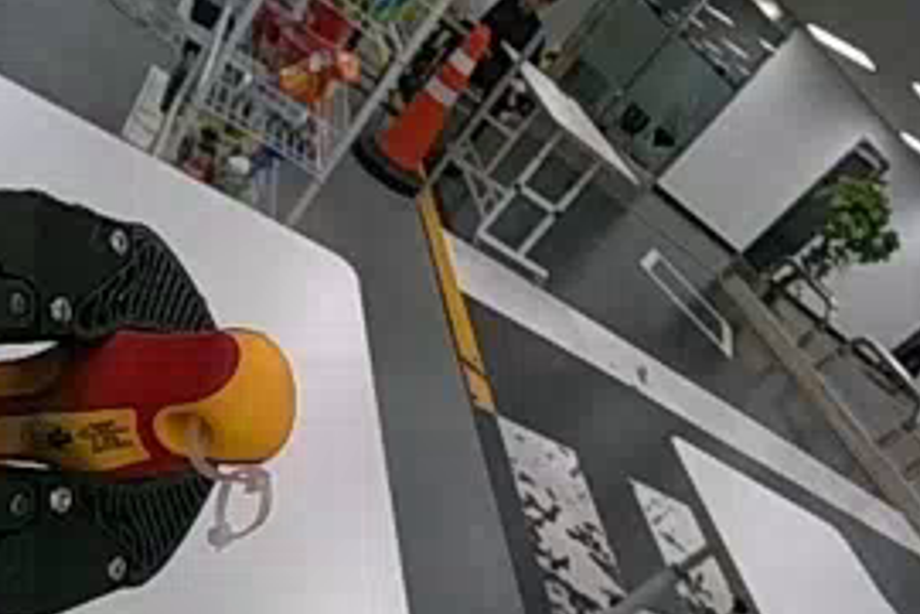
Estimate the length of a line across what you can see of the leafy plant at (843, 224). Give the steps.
True size ≈ 77.5 cm
Endpoints: (834, 183), (853, 263)
Size in the image = √((853 − 834)² + (263 − 183)²) = 82 px
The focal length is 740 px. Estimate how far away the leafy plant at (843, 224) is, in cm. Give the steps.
Depth = focal length × true size / size in the image = 740 × 77.5 / 82 = 699.4 cm
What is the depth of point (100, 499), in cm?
15.0
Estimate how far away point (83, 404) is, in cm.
15.1
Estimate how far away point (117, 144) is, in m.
0.843
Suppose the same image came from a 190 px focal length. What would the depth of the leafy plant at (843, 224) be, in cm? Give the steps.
Depth = focal length × true size / size in the image = 190 × 77.5 / 82 = 179.6 cm
